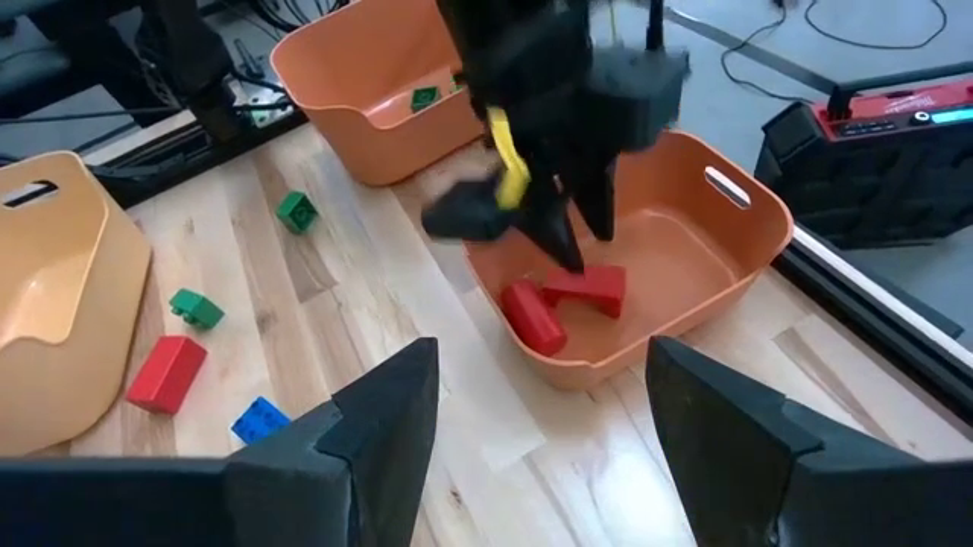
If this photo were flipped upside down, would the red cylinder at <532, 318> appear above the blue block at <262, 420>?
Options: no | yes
no
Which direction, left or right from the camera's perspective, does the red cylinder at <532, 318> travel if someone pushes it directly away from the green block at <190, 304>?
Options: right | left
right
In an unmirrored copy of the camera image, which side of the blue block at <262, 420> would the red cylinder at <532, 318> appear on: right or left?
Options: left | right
right
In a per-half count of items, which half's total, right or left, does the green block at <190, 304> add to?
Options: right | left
left
